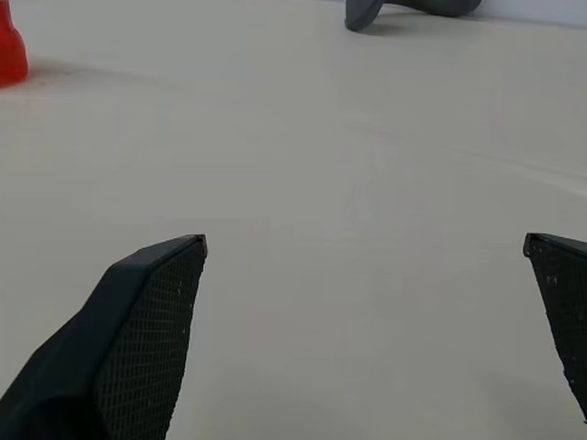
- Give the depth of the point at (125, 348) relative to the camera.
- 7 centimetres
- Where along the depth axis is the point at (171, 252), counting from the camera?
- 9 centimetres
- Tell me which of the point at (530, 168) and the point at (115, 366) is more distant from the lens.
- the point at (530, 168)
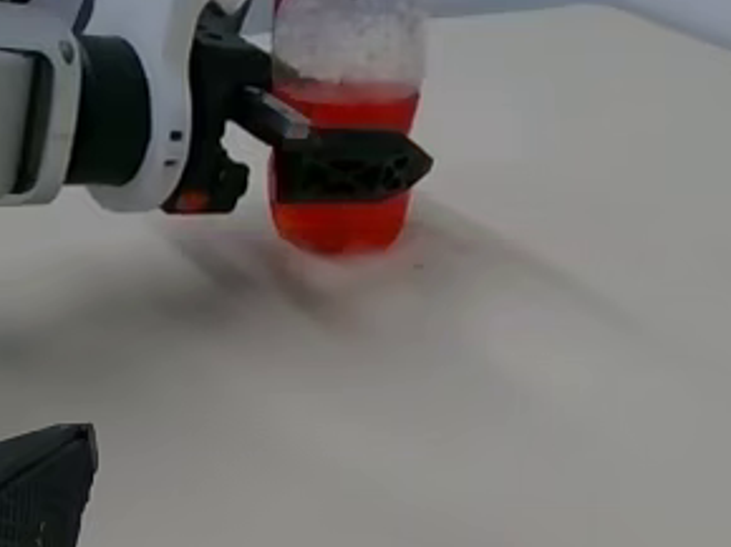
- Give the depth of the point at (18, 165) relative to the camera.
- 32 centimetres
- Where along the depth axis is the point at (107, 412), counting from the camera?
- 32 centimetres
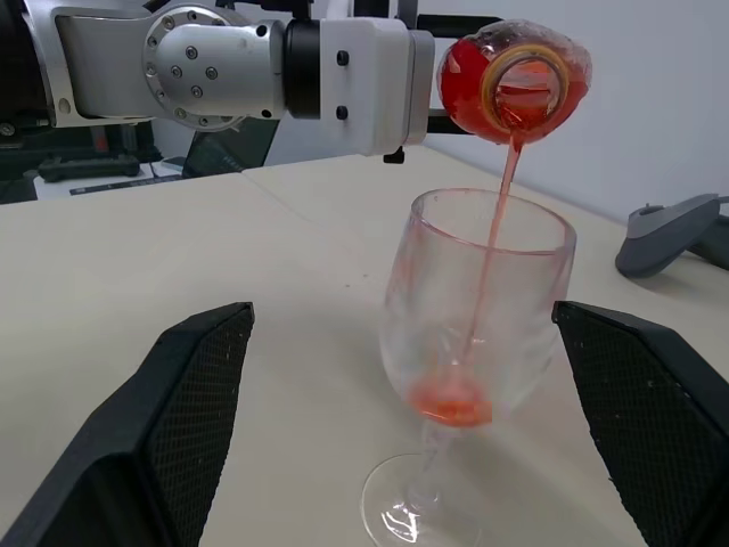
- Give the depth of the point at (505, 210) relative to the camera.
- 20 centimetres
- Where along the depth axis is the point at (645, 364), counting from the camera?
- 7 centimetres
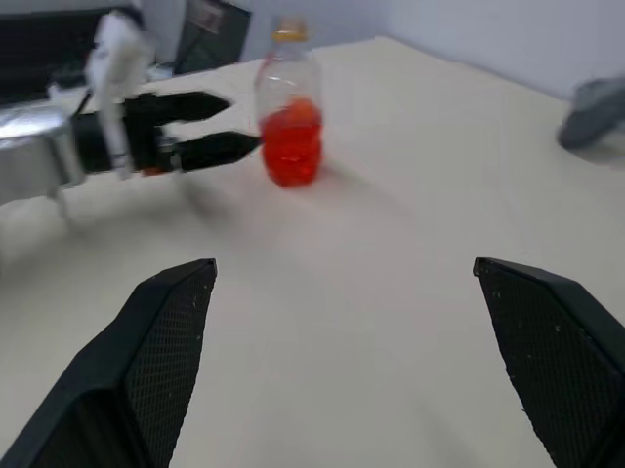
- Give the depth of the point at (538, 368) relative to the camera.
- 7 centimetres
- Where along the depth axis is the point at (127, 329), counting from the camera?
- 6 centimetres
